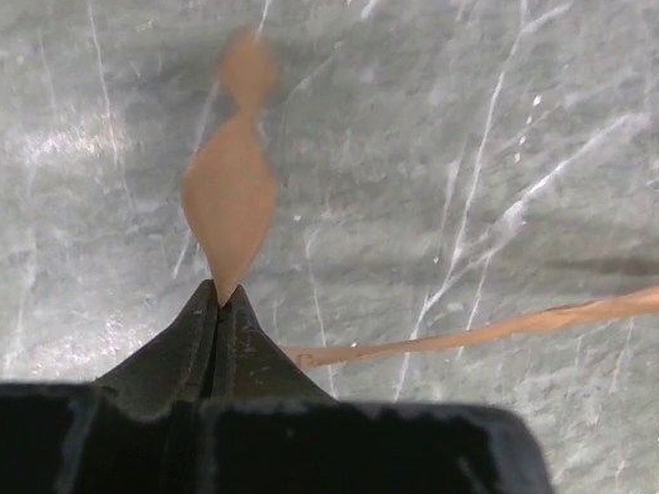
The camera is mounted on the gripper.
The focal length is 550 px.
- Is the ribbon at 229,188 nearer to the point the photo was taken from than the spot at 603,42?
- Yes.
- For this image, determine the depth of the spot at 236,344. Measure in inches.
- Roughly 3.8 inches.
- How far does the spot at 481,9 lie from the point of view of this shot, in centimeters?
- Roughly 27.4 centimeters.
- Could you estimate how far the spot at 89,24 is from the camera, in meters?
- Roughly 0.220 meters.
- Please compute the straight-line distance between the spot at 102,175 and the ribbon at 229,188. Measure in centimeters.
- Roughly 5.9 centimeters.
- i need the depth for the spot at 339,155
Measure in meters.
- Roughly 0.268 meters.
